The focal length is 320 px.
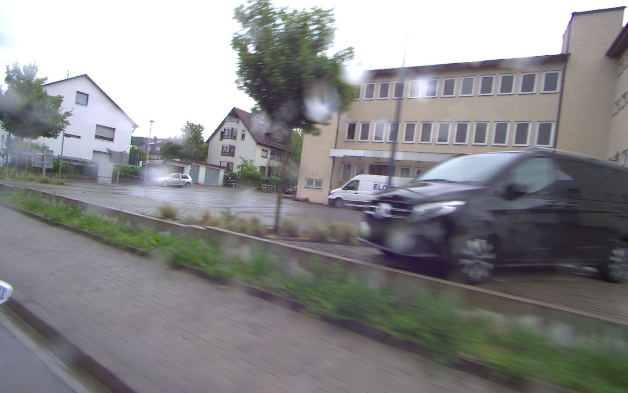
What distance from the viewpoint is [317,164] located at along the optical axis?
26950mm

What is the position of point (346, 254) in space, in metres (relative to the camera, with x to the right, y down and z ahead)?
(0.53, 0.79, 5.42)

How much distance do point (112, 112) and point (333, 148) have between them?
25639mm

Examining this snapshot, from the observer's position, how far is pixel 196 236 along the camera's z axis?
232 inches

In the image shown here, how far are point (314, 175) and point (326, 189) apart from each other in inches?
65.6

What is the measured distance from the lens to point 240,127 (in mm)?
53429

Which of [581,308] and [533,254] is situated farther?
[533,254]

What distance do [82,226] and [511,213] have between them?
27.1 feet

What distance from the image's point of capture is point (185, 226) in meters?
6.54

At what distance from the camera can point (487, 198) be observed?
13.4 ft

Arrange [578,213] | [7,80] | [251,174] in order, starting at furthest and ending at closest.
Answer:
[251,174] → [7,80] → [578,213]

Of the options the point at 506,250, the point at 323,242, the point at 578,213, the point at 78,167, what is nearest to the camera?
the point at 506,250

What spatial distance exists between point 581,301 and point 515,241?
939 mm

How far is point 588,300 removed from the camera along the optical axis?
3880mm

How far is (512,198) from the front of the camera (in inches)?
166

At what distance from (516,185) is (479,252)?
1.03 metres

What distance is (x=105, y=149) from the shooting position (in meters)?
34.8

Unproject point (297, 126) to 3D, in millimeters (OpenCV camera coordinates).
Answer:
(-391, -1653, 7084)

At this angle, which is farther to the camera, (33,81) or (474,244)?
(33,81)

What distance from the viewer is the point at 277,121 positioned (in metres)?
6.56

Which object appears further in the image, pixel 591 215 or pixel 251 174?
pixel 251 174

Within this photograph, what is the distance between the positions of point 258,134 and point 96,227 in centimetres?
4752

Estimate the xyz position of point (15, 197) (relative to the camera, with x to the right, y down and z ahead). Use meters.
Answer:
(-9.09, -0.23, 9.78)
